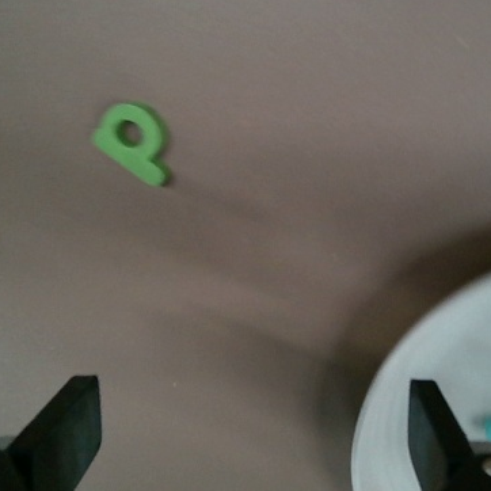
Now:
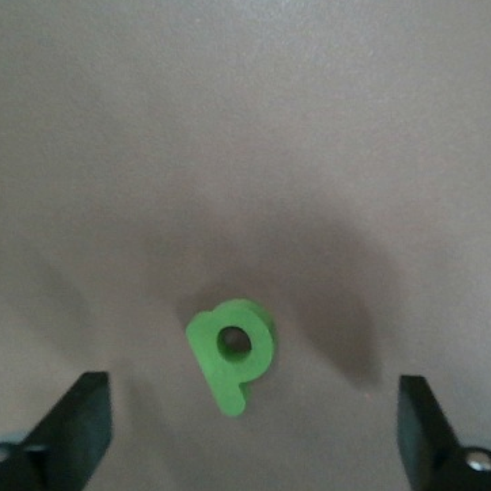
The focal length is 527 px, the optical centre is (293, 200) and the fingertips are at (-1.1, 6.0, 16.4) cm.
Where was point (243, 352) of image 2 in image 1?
[141, 137]
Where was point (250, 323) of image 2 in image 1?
[133, 114]
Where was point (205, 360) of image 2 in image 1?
[116, 154]
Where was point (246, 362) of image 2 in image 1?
[145, 143]
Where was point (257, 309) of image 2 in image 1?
[132, 102]
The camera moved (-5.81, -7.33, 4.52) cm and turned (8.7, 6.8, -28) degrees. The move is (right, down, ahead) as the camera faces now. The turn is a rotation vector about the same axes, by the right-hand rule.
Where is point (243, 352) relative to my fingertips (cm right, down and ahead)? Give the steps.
Same point in image 1: (141, 137)
Lens distortion: small
With the camera's turn undone = (141, 137) rotated by (-8.7, -6.8, 28) degrees = (106, 133)
Disparity in y = 133 - 352 = -219 px
Pixels from centre = 133 - 200 = -67 px
Depth = (focal length * move down - pixels from centre * move ahead) / disparity = (527 * (-7.33) - (-67) * 4.52) / (-219) = (-3862.91 - (-302.84)) / (-219) = -3560.07 / (-219) = 16.3 cm
Right of the camera = (x - centre x) * depth / focal length = (243 - 293) * 16.3 / 527 = -1.5 cm
Down from the camera = (y - centre y) * depth / focal length = (352 - 200) * 16.3 / 527 = 4.7 cm
Offset = (right, down, depth) - fingertips = (-1.5, 4.7, 16.3) - (-1.1, 6.0, 16.4) = (-0.4, -1.3, -0.1) cm
Between the fingers? maybe
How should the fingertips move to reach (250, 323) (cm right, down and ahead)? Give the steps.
Same point in image 1: (133, 114)
Lens distortion: small
With the camera's turn undone = (133, 114) rotated by (-8.7, -6.8, 28) degrees = (111, 109)
Disparity in y = 109 - 323 = -214 px
Pixels from centre = 109 - 200 = -91 px
Depth = (focal length * move down - pixels from centre * move ahead) / disparity = (527 * (-7.33) - (-91) * 4.52) / (-214) = (-3862.91 - (-411.32)) / (-214) = -3451.59 / (-214) = 16.1 cm
Right of the camera = (x - centre x) * depth / focal length = (250 - 293) * 16.1 / 527 = -1.3 cm
Down from the camera = (y - centre y) * depth / focal length = (323 - 200) * 16.1 / 527 = 3.8 cm
Offset = (right, down, depth) - fingertips = (-1.3, 3.8, 16.1) - (-1.1, 6.0, 16.4) = (-0.2, -2.2, -0.3) cm
Between the fingers? no
